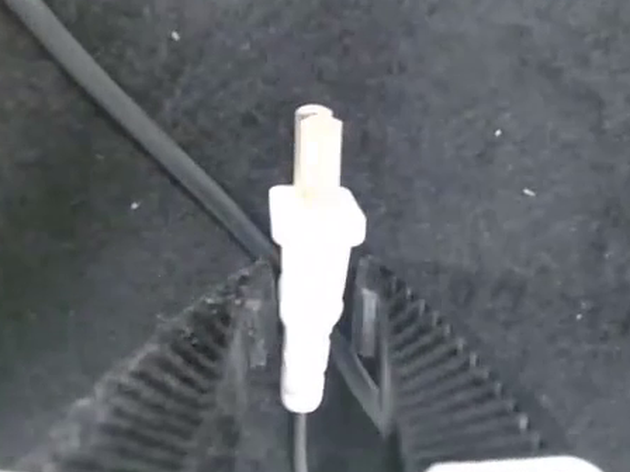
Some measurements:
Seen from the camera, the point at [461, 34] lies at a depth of 10.8cm.
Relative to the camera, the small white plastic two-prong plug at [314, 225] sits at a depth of 10.8cm.
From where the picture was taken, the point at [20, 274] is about 12.5cm away.
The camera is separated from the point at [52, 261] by 12.4cm.
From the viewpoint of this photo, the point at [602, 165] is 11.6cm away.
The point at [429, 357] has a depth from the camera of 9.8cm.
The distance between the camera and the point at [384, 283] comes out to 11.7cm.
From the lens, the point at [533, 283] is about 12.5cm away.
